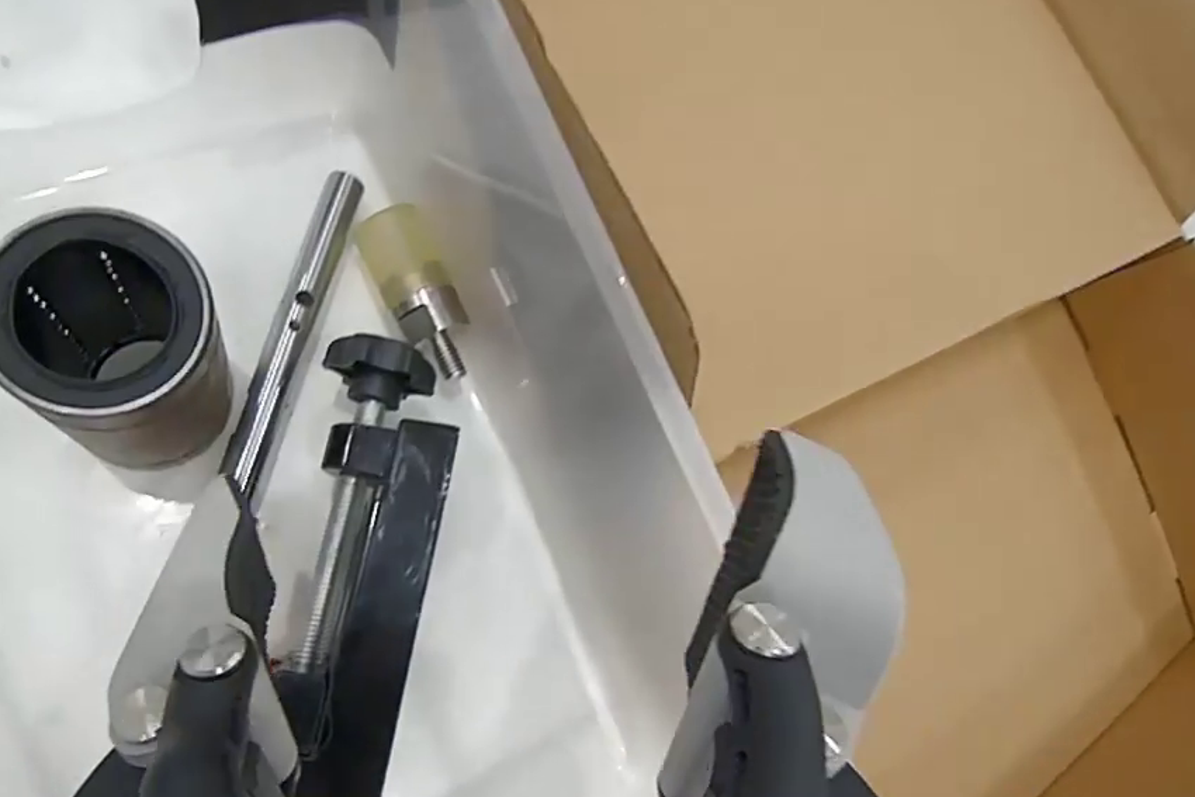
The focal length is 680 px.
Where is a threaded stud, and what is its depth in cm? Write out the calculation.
Pixel: (414, 281)
Edge pixels: (380, 210), (462, 375)
Size in pixels = √((462 − 380)² + (375 − 210)²) = 184 px
Actual size ≈ 6.3 cm
Depth = focal length × actual size / size in pixels = 680 × 6.3 / 184 = 23.3 cm
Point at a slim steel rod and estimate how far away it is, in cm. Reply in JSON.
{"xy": [294, 325], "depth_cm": 22.4}
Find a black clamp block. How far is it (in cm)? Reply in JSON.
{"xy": [383, 607], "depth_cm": 21.1}
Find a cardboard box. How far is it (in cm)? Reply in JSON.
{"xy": [844, 103], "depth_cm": 24.8}
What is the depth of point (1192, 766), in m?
0.265
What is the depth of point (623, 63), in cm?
22.4
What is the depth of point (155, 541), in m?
0.212
